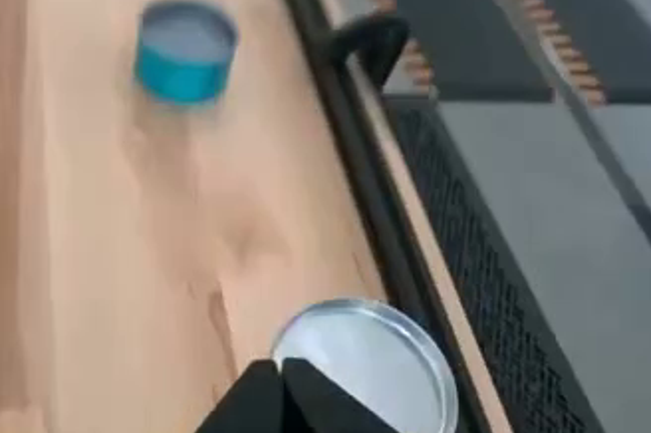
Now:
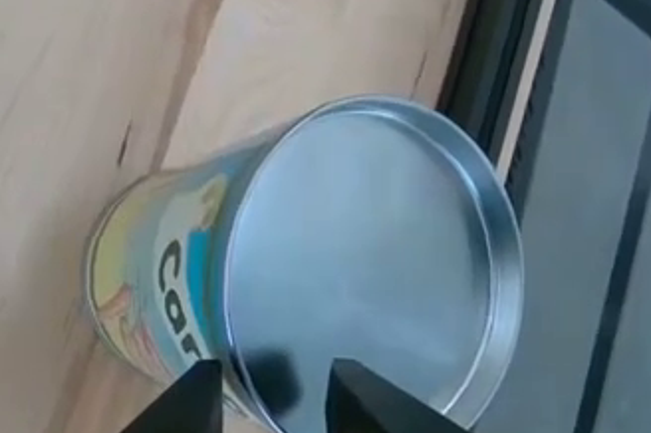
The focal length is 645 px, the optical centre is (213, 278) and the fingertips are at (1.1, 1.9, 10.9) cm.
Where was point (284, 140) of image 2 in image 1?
[282, 339]
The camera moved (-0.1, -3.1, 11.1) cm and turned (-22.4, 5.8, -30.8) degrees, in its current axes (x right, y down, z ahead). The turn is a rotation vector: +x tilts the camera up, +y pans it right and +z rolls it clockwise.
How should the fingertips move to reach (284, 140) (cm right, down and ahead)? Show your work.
In image 1: (282, 339)
Lens distortion: small
With the camera's turn undone = (282, 339) rotated by (22.4, -5.8, 30.8) degrees = (246, 104)
Disparity in x = 246 - 284 = -38 px
Pixels from centre = 246 - 213 = 33 px
Depth = (focal length × move right - pixels from centre × move ahead) / disparity = (645 × (-0.1) - 33 × 11.1) / (-38) = (-64.5 - 366.3) / (-38) = -430.8 / (-38) = 11.3 cm
Right of the camera = (x - centre x) × depth / focal length = (284 - 213) × 11.3 / 645 = 1.2 cm
Down from the camera = (y - centre y) × depth / focal length = (140 - 278) × 11.3 / 645 = -2.4 cm
Offset = (right, down, depth) - fingertips = (1.2, -2.4, 11.3) - (1.1, 1.9, 10.9) = (0.1, -4.3, 0.4) cm
Is that point where the fingertips would close? no
